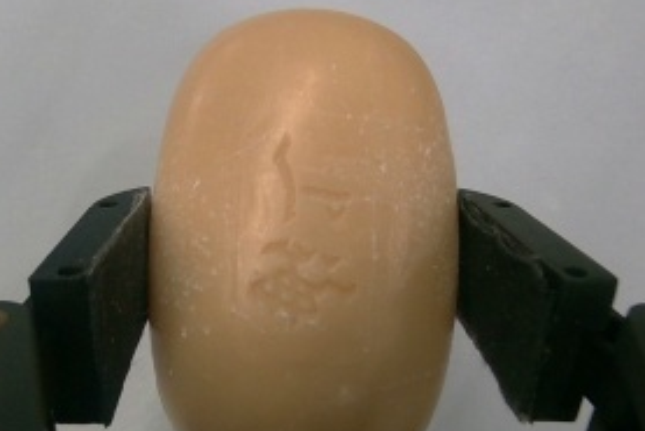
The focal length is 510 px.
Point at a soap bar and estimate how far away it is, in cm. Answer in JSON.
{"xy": [303, 262], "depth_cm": 8.3}
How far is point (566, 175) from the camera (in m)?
0.152
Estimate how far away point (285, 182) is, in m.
0.085
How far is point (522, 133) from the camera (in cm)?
15.5
